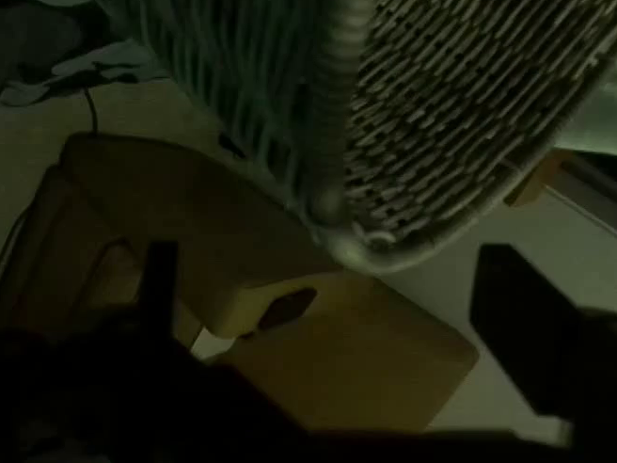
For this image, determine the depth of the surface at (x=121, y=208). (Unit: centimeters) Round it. About 147 centimeters
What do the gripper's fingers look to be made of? They look like black plastic or rubber, though the dim light makes it hard to be sure.
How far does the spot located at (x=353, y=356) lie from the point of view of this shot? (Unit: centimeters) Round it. About 209 centimeters
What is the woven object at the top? Basket
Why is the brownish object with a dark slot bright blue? It isn't bright blue; it looks a dull yellowish brown.
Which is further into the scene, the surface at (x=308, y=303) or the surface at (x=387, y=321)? The surface at (x=387, y=321)
